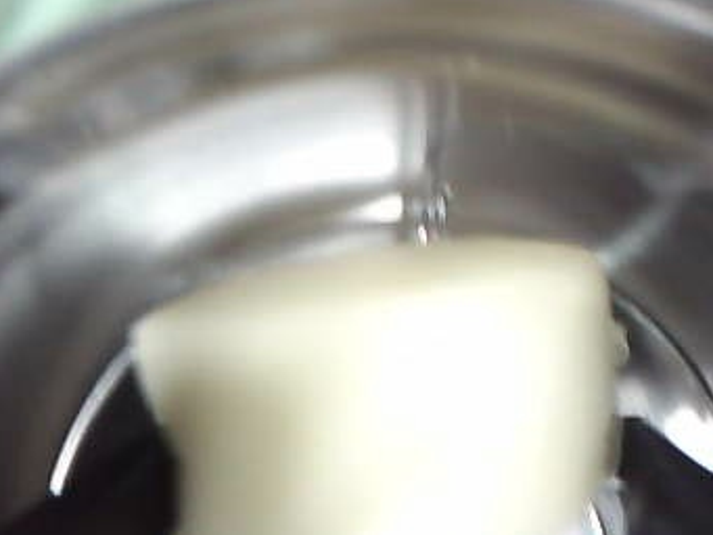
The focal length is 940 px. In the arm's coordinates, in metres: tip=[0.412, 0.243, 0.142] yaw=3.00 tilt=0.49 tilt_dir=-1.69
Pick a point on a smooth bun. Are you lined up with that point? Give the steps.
Smooth bun: at (383, 419)
Spot straight below the gripper: (404, 452)
Offset right in the picture ≈ -0.002 m
Offset up in the picture ≈ 0.007 m
Picture right, in the arm's axes = (cos(yaw), sin(yaw)) = (cos(3.00), sin(3.00)) = (-0.990, 0.141)
Picture up, in the arm's axes = (-sin(yaw), cos(yaw)) = (-0.141, -0.990)
Move = offset right · picture right + offset up · picture up = -0.002 · (-0.990, 0.141) + 0.007 · (-0.141, -0.990) = (0.001, -0.007) m
New position = tip + move = (0.412, 0.243) + (0.001, -0.007) = (0.413, 0.236) m
Length of the move = √(0.001² + (-0.007)²) = 0.007 m
Lined up (within 0.02 m)? 0.007 < 0.02, so yes
